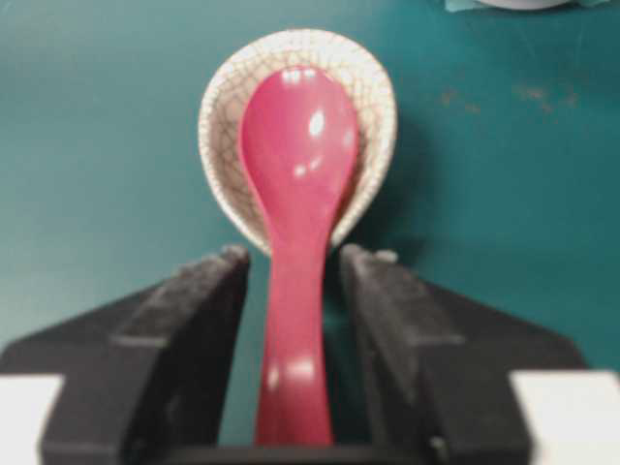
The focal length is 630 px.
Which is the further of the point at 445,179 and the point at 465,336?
the point at 445,179

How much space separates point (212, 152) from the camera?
7.82 inches

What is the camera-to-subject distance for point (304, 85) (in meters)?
0.212

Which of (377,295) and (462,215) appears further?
(462,215)

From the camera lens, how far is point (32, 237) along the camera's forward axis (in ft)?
0.718

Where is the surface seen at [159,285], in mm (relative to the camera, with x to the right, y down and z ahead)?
(-28, 8, 121)

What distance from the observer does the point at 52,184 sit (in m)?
0.231

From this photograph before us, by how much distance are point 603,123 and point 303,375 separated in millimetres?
151

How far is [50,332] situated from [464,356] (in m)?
0.059

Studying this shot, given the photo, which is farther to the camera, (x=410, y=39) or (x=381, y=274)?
(x=410, y=39)

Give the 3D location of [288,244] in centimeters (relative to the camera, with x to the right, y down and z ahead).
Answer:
(-0.5, 0.1, 17.4)

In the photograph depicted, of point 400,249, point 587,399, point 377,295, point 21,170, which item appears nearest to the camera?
point 587,399

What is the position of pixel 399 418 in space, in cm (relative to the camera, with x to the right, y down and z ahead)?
(1.5, 2.9, 10.4)

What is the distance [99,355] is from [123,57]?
0.681 ft

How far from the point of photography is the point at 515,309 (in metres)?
0.189

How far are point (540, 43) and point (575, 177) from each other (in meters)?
0.066

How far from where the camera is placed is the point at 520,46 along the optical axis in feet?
0.809

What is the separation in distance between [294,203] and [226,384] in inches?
2.79

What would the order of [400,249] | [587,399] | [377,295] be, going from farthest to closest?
[400,249] > [377,295] > [587,399]

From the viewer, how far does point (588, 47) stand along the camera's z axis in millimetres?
243

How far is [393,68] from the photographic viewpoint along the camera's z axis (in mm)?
246

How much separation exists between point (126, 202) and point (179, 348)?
0.455 feet

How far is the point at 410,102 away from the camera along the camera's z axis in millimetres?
236
